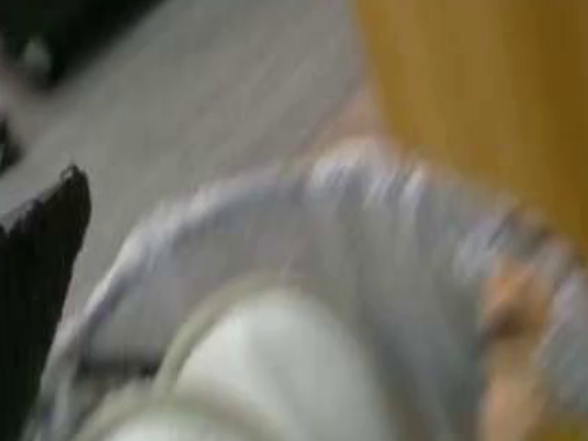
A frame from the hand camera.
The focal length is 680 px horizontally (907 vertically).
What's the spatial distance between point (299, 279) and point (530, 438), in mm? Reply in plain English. Measured in 3D, the distance from point (299, 279) to point (530, 438) is 119 mm.
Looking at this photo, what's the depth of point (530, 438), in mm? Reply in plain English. Point (530, 438) appears at a camera distance of 181 mm.
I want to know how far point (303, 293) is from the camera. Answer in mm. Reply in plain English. The camera's distance to point (303, 293) comes out to 279 mm.
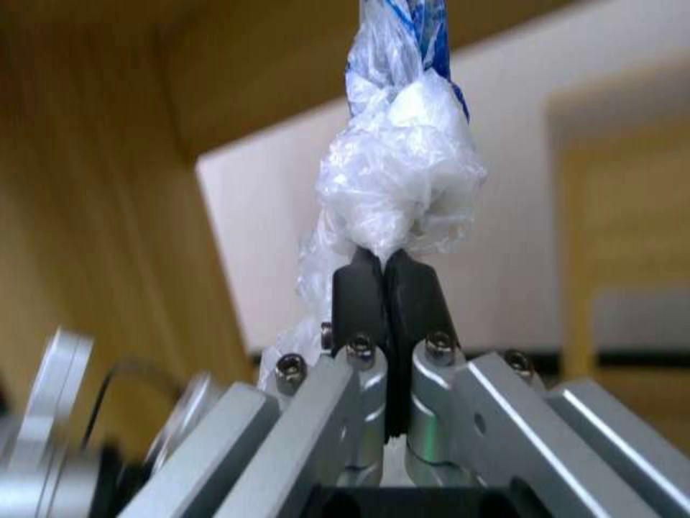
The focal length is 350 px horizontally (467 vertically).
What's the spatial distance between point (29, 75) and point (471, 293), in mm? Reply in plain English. Measured in 3D, the distance from point (29, 75) to point (471, 293) is 867 mm.
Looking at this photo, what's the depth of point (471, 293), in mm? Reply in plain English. Point (471, 293) appears at a camera distance of 826 mm.
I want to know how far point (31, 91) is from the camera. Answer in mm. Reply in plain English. The camera's distance to point (31, 91) comes out to 500 mm.
